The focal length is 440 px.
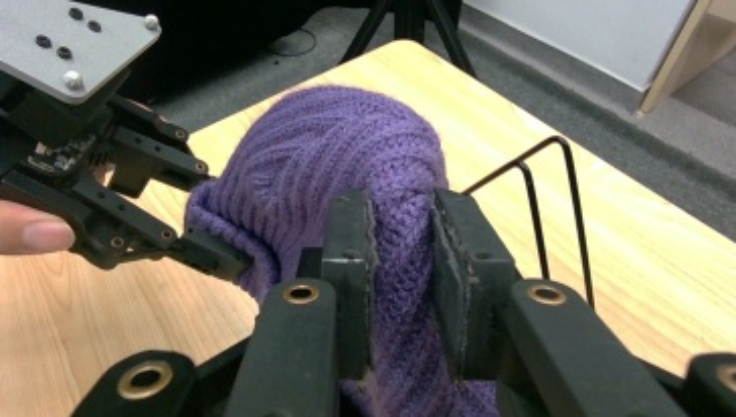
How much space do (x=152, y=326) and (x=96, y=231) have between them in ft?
0.591

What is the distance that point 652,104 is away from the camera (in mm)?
1311

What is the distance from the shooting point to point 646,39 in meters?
1.206

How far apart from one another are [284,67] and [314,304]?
1620mm

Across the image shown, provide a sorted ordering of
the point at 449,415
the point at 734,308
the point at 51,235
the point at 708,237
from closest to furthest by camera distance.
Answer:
the point at 449,415
the point at 51,235
the point at 734,308
the point at 708,237

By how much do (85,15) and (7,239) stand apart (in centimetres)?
9.5

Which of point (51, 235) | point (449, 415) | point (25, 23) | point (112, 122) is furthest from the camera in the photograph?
point (112, 122)

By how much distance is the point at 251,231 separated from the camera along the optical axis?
0.209 meters

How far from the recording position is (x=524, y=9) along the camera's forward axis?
4.806 feet

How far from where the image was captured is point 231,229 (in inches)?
8.47

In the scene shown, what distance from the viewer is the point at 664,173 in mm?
1176

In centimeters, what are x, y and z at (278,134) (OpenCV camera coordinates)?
(-3.3, -2.7, 16.2)

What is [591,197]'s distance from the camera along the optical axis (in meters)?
0.402

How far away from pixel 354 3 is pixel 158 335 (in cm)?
159.5

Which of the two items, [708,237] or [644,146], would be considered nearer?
[708,237]

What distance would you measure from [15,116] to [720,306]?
1.473 ft

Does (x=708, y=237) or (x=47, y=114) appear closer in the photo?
(x=47, y=114)

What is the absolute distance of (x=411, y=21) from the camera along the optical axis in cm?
143.8

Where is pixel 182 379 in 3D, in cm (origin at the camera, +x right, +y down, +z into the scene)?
(-2.3, 2.1, 5.5)

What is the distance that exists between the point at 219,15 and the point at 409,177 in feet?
4.892

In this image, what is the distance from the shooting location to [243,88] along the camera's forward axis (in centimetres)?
150.6

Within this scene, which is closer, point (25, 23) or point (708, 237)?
point (25, 23)

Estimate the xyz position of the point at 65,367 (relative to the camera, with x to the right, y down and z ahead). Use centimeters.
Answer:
(-22.5, 11.8, 32.4)
